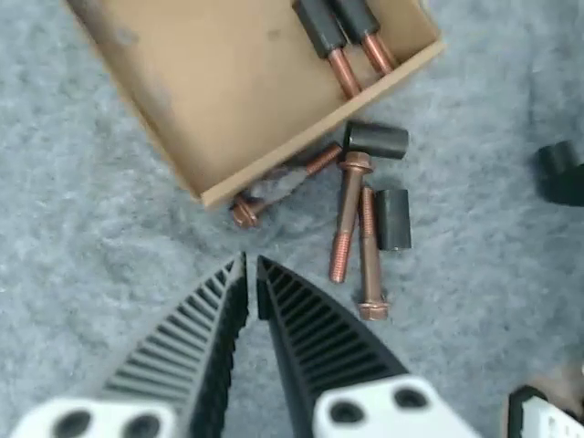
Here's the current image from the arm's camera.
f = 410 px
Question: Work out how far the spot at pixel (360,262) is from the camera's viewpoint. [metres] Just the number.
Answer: 0.232

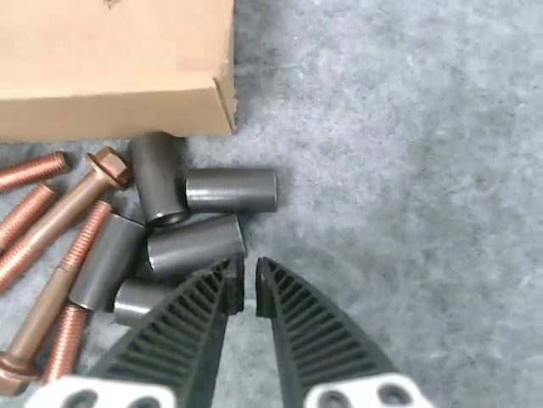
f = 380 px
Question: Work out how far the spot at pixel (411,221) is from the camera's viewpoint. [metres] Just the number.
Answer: 0.153

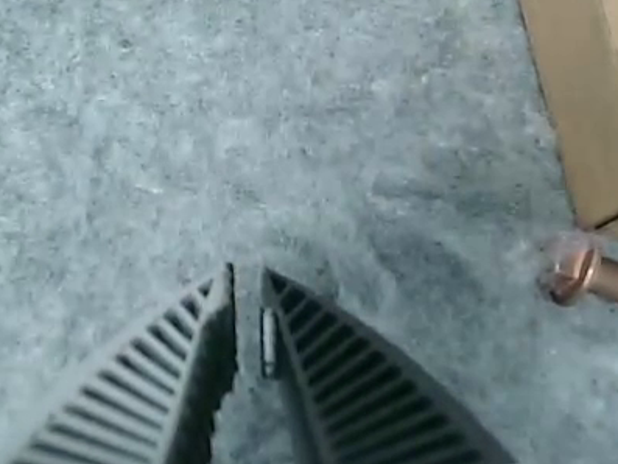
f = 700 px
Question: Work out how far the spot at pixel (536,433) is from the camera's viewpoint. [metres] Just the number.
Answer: 0.161

